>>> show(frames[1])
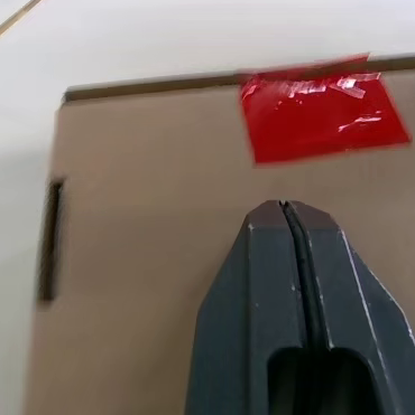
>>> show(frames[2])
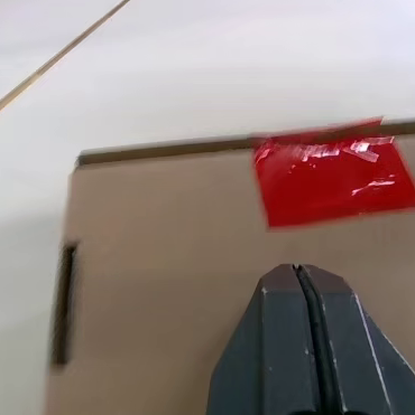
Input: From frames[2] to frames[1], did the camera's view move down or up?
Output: down
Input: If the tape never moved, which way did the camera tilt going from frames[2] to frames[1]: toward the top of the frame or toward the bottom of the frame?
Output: toward the bottom of the frame
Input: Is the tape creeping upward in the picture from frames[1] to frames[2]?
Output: no
